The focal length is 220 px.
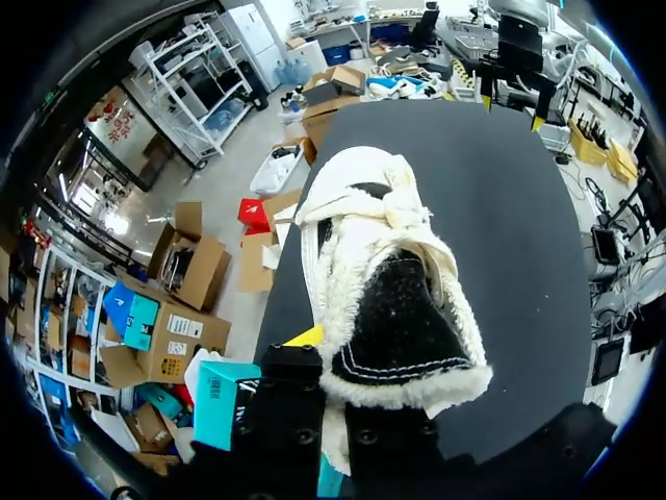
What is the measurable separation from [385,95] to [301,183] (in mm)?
838

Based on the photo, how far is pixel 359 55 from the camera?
271.0 cm

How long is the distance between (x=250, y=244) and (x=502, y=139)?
3.576 feet

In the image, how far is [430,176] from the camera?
434 mm

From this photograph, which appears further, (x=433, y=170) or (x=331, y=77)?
(x=331, y=77)

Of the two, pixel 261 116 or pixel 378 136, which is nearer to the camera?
pixel 378 136

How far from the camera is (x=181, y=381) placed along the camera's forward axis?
2.901 feet

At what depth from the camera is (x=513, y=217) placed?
0.331 meters

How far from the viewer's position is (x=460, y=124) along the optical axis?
1.569ft

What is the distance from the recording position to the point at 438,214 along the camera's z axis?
1.283 ft

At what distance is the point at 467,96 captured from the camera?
1.215m

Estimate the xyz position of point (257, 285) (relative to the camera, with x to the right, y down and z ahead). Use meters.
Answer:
(-0.336, 0.178, 0.904)

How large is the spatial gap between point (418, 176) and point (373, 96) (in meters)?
0.973

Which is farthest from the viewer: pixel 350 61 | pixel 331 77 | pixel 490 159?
pixel 350 61

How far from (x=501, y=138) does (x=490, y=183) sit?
0.648 ft

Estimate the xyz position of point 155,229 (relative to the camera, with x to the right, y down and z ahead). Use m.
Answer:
(-2.356, -0.199, 2.180)

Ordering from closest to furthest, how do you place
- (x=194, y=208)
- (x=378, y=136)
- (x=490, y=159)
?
(x=490, y=159)
(x=378, y=136)
(x=194, y=208)

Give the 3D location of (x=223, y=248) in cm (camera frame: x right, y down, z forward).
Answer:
(-69.8, 2.2, 125.3)

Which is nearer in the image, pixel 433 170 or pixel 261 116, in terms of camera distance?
pixel 433 170

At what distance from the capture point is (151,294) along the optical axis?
2.781 ft

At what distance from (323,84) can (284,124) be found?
72.6cm

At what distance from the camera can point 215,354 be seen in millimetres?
1001

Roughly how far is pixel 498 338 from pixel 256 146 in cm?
261.2
